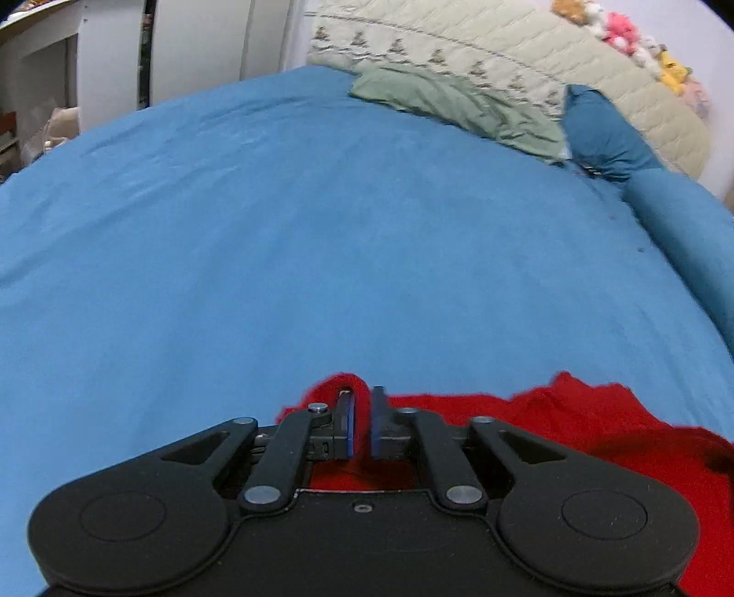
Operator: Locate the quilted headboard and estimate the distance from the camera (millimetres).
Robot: (505, 55), 955 millimetres
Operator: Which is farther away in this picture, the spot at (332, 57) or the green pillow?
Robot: spot at (332, 57)
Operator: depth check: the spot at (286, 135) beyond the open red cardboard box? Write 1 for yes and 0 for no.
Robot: not in view
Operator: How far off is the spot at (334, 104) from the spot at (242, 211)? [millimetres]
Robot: 595
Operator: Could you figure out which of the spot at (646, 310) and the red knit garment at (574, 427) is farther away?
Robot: spot at (646, 310)
